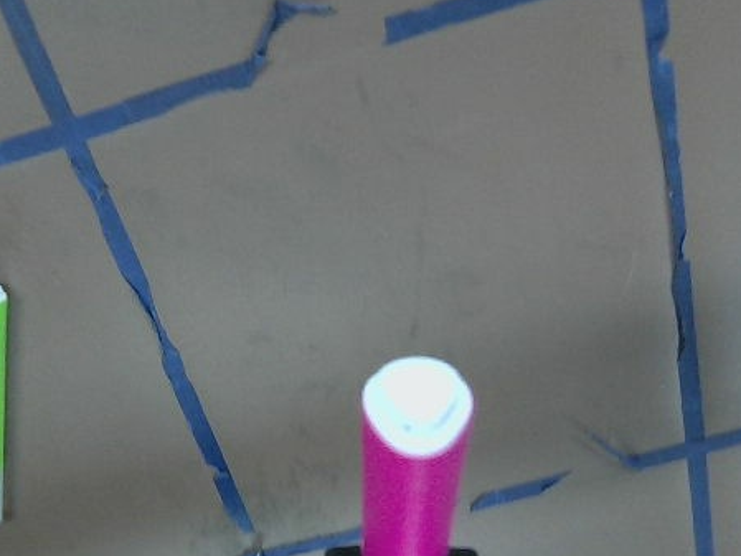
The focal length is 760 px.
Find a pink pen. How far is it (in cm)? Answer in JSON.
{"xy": [416, 400], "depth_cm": 11.0}
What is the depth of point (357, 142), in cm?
31.9
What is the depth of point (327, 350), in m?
0.36
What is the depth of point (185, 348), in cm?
35.8
